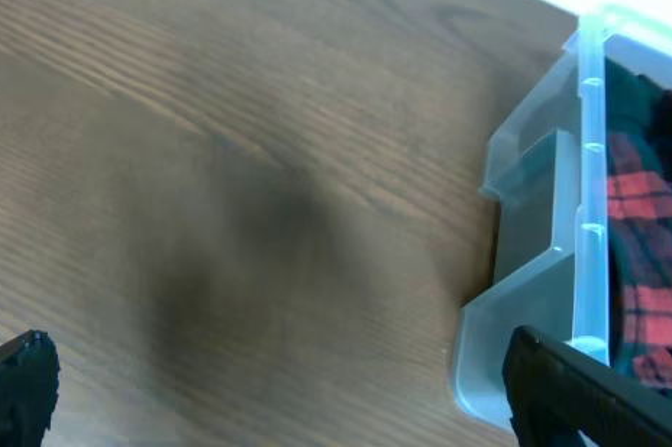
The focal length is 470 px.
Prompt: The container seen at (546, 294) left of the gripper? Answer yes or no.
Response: no

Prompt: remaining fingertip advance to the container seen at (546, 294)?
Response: Estimated 13 centimeters.

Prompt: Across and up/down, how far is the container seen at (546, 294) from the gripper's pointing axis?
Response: Shift 15 centimeters right and 9 centimeters down.

